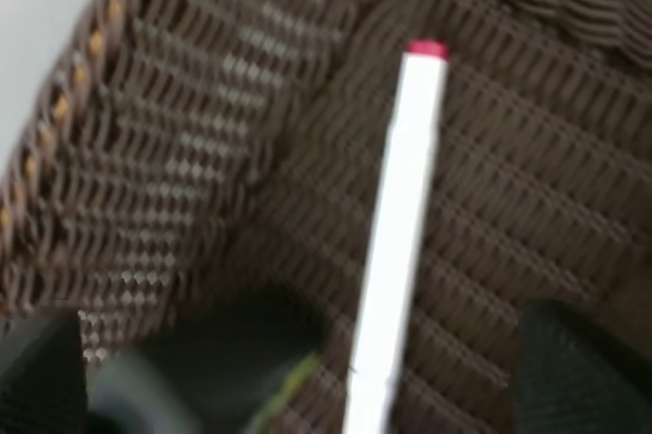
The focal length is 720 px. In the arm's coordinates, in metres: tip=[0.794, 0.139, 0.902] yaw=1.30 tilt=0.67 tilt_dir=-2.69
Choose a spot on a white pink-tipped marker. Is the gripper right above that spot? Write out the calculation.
White pink-tipped marker: pixel (397, 231)
Spot straight below the gripper: (479, 264)
Error right in the picture ≈ -0.024 m
Error up in the picture ≈ 0.012 m
Picture right, in the arm's axes = (cos(yaw), sin(yaw)) = (cos(1.30), sin(1.30)) = (0.267, 0.964)
Picture up, in the arm's axes = (-sin(yaw), cos(yaw)) = (-0.964, 0.267)
Move = error right × picture right + error up × picture up = -0.024 × (0.267, 0.964) + 0.012 × (-0.964, 0.267) = (-0.018, -0.020) m
Goal = tip + move = (0.794, 0.139) + (-0.018, -0.020) = (0.776, 0.119) m
Distance to move = √((-0.018)² + (-0.020)²) = 0.027 m
Lined up (within 0.02 m)? 0.027 ≥ 0.02, so no
